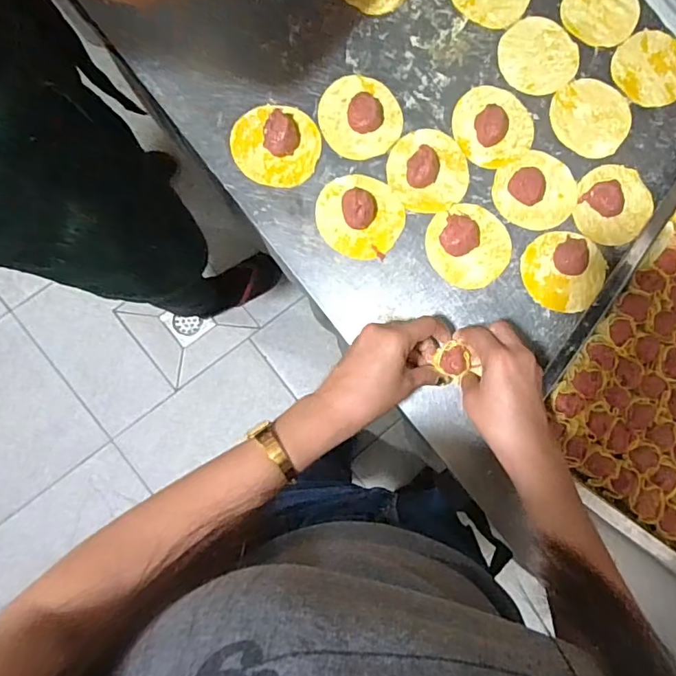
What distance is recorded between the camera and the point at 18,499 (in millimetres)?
1345

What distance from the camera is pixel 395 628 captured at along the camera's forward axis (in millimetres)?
198

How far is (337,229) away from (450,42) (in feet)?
0.759

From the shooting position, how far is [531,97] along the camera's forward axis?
508 mm

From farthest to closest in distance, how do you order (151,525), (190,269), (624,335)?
(190,269) > (624,335) > (151,525)

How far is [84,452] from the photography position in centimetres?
133.5

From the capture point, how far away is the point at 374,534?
353mm

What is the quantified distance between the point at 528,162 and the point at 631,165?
11.0cm

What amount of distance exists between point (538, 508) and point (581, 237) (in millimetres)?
274

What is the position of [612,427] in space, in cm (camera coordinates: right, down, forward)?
(25.4, 8.2, 44.2)

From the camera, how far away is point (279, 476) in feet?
1.264

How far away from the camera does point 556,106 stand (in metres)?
0.505

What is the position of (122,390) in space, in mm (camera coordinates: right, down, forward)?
(-490, 121, 1341)

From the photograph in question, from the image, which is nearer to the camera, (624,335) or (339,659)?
(339,659)

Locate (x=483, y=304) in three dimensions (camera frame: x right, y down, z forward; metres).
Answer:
(0.146, -0.034, 0.493)

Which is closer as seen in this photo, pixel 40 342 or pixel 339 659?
pixel 339 659

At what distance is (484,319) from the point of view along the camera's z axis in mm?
491

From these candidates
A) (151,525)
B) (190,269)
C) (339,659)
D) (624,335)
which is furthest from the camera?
(190,269)

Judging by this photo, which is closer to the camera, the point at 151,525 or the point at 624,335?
the point at 151,525

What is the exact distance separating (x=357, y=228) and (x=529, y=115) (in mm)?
216

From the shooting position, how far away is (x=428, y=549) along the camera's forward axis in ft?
1.144

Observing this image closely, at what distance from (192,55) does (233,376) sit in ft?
2.944
